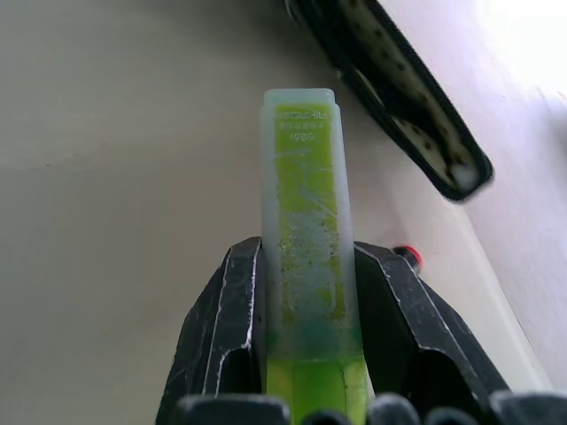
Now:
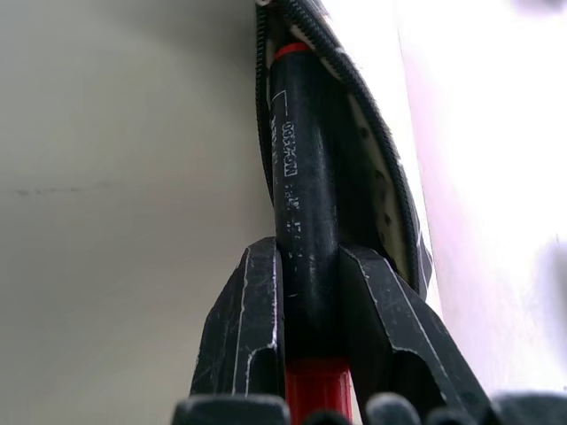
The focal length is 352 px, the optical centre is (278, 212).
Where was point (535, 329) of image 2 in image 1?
[551, 195]
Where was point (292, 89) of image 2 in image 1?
moved
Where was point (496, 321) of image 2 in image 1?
[512, 196]
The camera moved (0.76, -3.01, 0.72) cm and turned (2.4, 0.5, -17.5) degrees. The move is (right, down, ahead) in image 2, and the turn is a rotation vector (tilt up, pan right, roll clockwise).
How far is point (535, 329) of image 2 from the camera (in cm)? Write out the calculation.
Match in image 1: (551, 195)
Lens distortion: small
Without the rotation = (551, 195) rotated by (-2.4, -0.5, 17.5) degrees = (537, 292)
Disparity in y = 292 - 329 = -37 px
Pixels from centre = 292 - 212 = 80 px
Depth = (focal length * move down - pixels from centre * move ahead) / disparity = (352 * (-3.01) - 80 * 0.72) / (-37) = (-1059.52 - 57.6) / (-37) = -1117.12 / (-37) = 30.2 cm
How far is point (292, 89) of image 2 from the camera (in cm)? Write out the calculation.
Match in image 1: it moved, so can't triangulate
Depth by eye: about 10.3 cm
